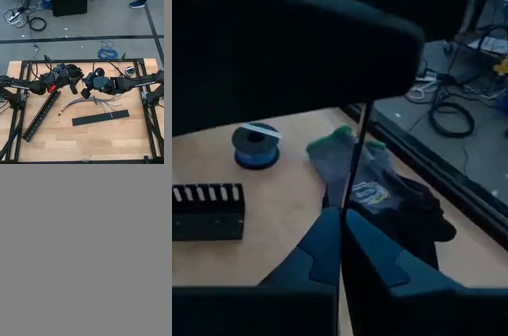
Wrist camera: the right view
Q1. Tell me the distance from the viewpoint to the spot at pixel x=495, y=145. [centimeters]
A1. Along the camera's viewing axis, the spot at pixel x=495, y=145 is 193 cm out.

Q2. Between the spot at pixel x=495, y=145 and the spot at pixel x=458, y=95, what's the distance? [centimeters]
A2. The distance separating the spot at pixel x=495, y=145 and the spot at pixel x=458, y=95 is roughly 55 cm.

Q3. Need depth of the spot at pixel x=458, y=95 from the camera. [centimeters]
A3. From the lens, the spot at pixel x=458, y=95 is about 230 cm away.

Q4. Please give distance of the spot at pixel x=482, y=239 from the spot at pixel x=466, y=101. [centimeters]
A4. The direct distance between the spot at pixel x=482, y=239 and the spot at pixel x=466, y=101 works out to 201 cm.

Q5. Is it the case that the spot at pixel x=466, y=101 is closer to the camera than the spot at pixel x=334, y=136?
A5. nope

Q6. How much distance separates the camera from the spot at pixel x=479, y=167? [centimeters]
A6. The spot at pixel x=479, y=167 has a depth from the camera of 178 cm.

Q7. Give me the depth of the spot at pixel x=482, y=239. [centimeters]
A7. Looking through the camera, the spot at pixel x=482, y=239 is about 41 cm away.

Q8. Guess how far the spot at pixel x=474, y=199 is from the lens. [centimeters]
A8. From where the picture was taken, the spot at pixel x=474, y=199 is about 44 cm away.

